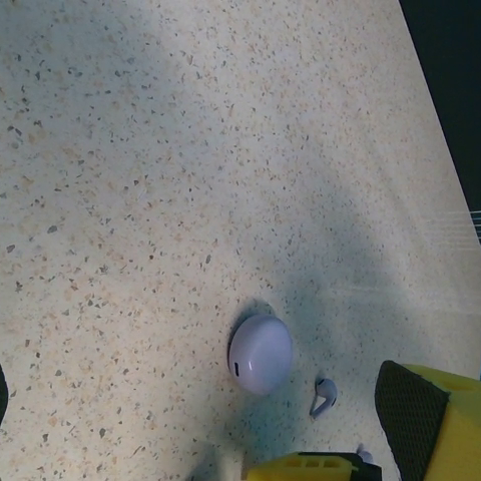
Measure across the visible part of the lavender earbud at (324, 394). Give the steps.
Actual span ~ 2.8 cm
Opposite edges: (321, 414), (328, 378)
Apparent span = sqrt((328 - 321)**2 + (414 - 378)**2) = 37 px
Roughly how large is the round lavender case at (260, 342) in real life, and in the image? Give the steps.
Actual span ~ 4.7 cm
Opposite edges: (260, 314), (260, 394)
Apparent span = 394 - 314 = 80 px
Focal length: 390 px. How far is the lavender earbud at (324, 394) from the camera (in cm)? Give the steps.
Distance = focal length * actual span / apparent span = 390 * 2.8 / 37 = 29.5 cm
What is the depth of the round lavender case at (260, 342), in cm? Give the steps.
Distance = focal length * actual span / apparent span = 390 * 4.7 / 80 = 22.9 cm
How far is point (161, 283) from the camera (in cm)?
20.5
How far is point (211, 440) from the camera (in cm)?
23.0
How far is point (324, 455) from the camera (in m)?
0.242
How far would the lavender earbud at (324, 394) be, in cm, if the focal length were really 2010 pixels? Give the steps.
Distance = focal length * actual span / apparent span = 2010 * 2.8 / 37 = 152.1 cm
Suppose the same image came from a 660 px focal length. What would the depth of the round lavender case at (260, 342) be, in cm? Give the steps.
Distance = focal length * actual span / apparent span = 660 * 4.7 / 80 = 38.8 cm
